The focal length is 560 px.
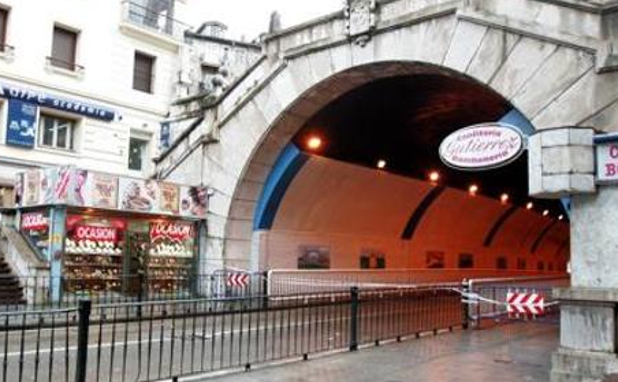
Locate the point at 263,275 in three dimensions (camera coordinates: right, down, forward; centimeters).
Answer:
(-151, 277, 1830)

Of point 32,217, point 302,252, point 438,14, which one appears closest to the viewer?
point 438,14

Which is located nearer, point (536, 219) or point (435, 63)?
point (435, 63)

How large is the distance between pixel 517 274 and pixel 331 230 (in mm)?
14566

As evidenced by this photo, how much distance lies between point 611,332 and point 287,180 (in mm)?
12123

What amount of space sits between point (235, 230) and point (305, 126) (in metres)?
4.13

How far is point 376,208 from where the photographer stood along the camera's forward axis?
22.1 metres

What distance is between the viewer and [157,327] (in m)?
13.0

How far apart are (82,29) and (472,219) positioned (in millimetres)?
19639

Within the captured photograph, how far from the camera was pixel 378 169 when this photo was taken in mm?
20626

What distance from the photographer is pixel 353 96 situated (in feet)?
56.7

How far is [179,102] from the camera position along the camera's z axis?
26.6m

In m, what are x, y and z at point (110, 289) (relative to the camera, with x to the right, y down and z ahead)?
(-5.97, 2.95, 16.51)

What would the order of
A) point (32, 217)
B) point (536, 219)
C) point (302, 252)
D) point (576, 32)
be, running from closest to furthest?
point (576, 32), point (32, 217), point (302, 252), point (536, 219)

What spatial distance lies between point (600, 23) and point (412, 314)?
30.3ft

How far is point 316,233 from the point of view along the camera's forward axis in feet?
67.8

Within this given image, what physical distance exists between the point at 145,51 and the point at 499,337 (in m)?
20.9

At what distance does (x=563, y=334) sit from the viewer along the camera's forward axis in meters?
8.13

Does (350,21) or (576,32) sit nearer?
(576,32)

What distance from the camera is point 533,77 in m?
11.5

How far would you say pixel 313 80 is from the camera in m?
16.2

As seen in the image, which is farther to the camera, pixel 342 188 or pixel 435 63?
pixel 342 188

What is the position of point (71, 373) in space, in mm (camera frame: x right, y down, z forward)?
(-3573, 2739, 8262)
